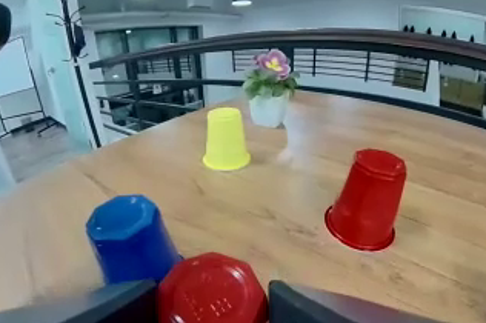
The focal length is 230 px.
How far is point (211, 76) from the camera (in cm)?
639.9
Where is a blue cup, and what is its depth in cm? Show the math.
Position in the image: (126, 231)
Endpoints: (96, 255), (165, 228)
Span in the image = √((165 − 96)² + (255 − 228)²) = 74 px
Real span ≈ 4.4 cm
Depth = focal length × real span ÷ span in the image = 230 × 4.4 ÷ 74 = 13.7 cm
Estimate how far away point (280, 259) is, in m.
0.19
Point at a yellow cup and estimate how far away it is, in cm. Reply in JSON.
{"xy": [225, 128], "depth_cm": 31.7}
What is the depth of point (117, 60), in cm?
181.1
